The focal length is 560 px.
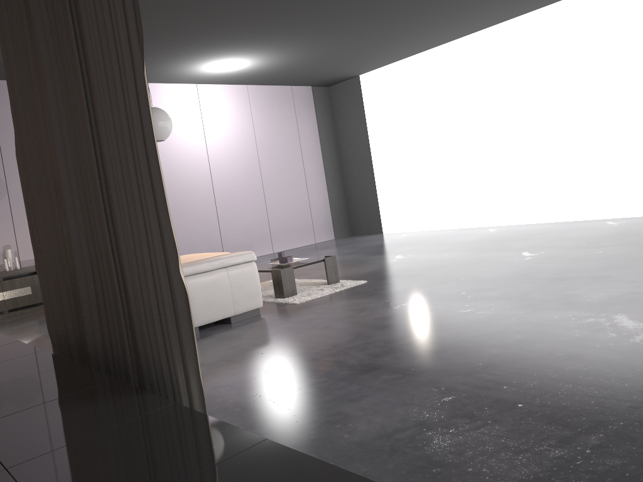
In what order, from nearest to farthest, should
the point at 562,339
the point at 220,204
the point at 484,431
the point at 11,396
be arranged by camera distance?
1. the point at 484,431
2. the point at 11,396
3. the point at 562,339
4. the point at 220,204

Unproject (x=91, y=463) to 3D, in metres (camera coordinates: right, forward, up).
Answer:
(-0.60, 1.44, -0.65)

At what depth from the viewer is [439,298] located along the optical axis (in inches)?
164

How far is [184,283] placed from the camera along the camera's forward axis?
1965mm

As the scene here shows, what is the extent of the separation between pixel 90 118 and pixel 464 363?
6.78ft

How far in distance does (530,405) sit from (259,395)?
1227mm

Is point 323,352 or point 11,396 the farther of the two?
point 323,352

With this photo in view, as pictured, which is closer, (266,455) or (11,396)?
(266,455)

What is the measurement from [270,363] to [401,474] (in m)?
1.52

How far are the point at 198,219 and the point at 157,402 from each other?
726cm

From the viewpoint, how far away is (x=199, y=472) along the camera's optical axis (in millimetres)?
1303

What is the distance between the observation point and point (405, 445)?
75.7 inches

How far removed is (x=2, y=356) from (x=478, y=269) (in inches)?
150

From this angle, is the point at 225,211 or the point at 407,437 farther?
the point at 225,211

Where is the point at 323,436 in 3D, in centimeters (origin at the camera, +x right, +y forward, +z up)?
(1, 209, -84)

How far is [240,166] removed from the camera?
954 cm

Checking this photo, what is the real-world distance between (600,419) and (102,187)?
2181 mm

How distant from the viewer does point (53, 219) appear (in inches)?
119

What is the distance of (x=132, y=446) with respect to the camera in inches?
59.6

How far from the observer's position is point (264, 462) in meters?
1.30

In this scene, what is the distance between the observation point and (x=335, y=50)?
328 inches

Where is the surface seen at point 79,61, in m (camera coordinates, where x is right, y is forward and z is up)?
(-1.07, 2.45, 0.67)

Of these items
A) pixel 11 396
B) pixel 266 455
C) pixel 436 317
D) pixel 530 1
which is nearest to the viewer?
pixel 266 455
